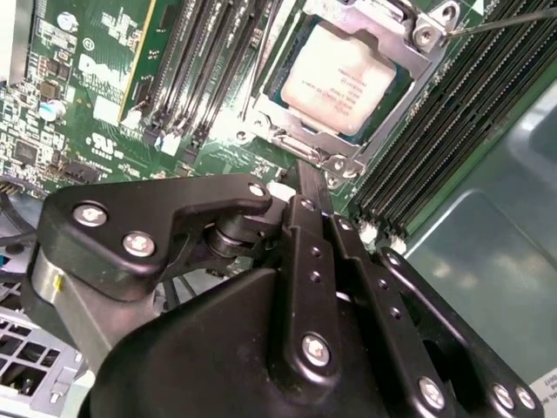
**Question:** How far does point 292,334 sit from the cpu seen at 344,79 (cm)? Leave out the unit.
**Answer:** 12.8

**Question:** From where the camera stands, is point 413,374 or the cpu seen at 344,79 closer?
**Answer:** point 413,374

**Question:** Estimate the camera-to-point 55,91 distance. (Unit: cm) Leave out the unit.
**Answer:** 17.0

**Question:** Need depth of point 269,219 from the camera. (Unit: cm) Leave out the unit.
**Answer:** 11.7

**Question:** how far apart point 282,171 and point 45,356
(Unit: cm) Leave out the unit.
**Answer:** 17.9

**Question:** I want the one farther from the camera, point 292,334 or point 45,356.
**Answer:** point 45,356

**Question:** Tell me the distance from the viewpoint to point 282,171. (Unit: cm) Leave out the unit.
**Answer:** 19.3

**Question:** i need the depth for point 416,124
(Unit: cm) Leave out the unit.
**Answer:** 17.5

